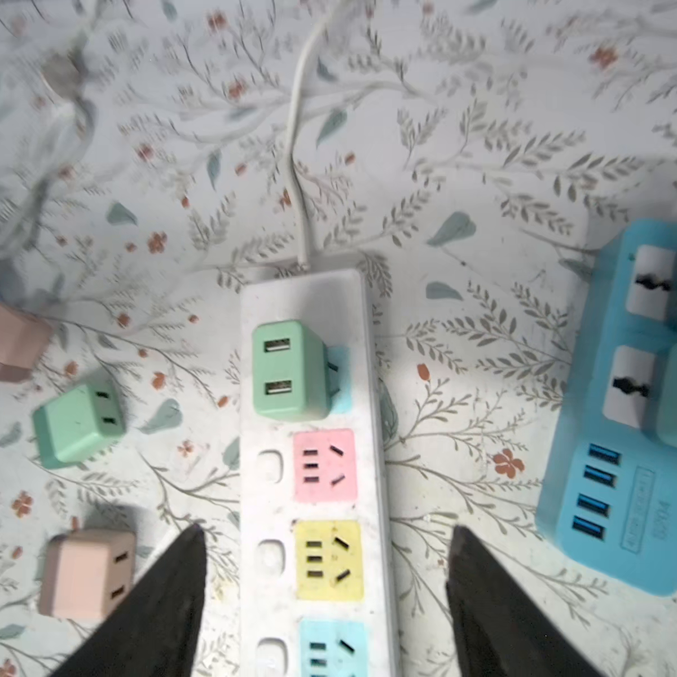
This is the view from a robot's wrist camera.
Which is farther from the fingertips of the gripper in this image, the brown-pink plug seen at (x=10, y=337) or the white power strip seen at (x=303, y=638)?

brown-pink plug

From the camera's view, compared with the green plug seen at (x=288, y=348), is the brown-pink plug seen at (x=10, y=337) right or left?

left

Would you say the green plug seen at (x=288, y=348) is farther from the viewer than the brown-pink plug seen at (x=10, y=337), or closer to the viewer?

closer

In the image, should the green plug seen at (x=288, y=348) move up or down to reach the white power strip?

down

